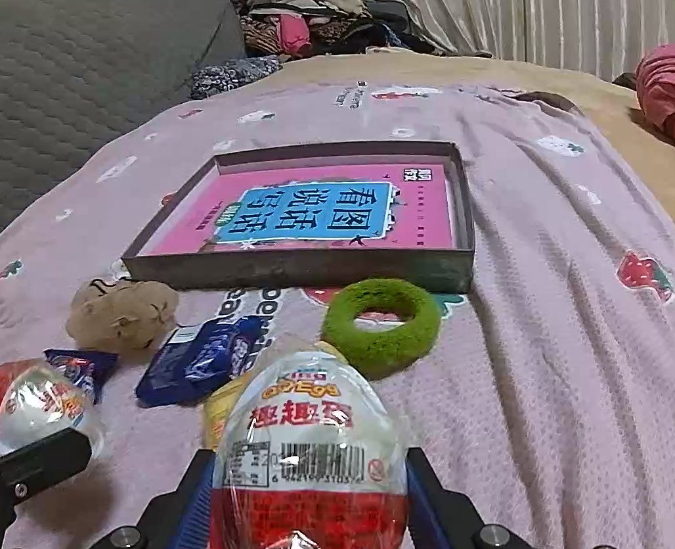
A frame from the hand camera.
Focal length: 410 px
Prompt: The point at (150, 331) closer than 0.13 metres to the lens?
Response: No.

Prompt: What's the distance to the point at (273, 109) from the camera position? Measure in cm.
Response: 74.3 centimetres.

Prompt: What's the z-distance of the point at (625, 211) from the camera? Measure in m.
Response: 0.358 metres.

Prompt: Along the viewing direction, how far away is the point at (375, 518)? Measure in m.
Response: 0.079 metres.

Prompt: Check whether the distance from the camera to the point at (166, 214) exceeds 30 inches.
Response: No.

